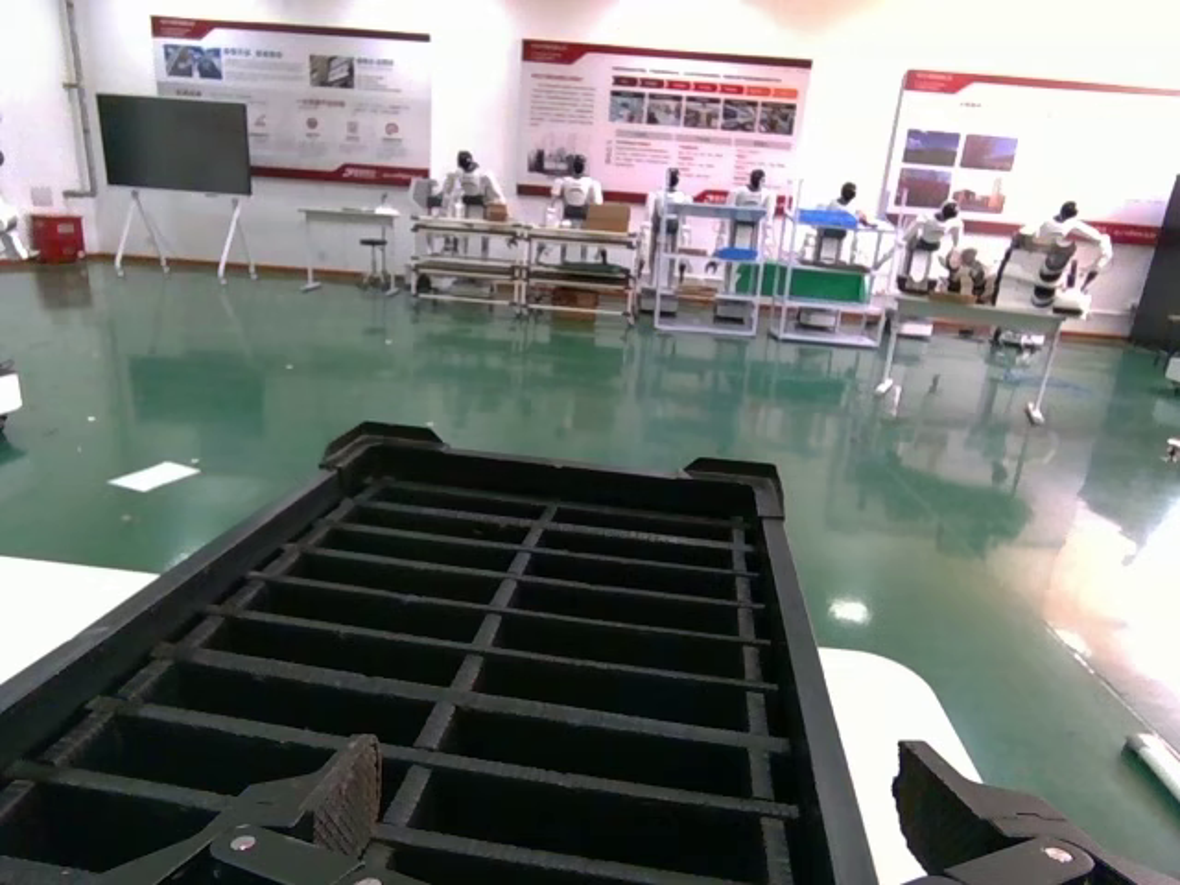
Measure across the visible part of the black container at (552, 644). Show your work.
Physical size ≈ 34.2 cm
Edge pixels: (52, 653), (815, 653)
Size in the image = 815 − 52 = 763 px
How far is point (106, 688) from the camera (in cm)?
31.8
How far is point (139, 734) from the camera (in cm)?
30.8
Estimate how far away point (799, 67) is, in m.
6.025
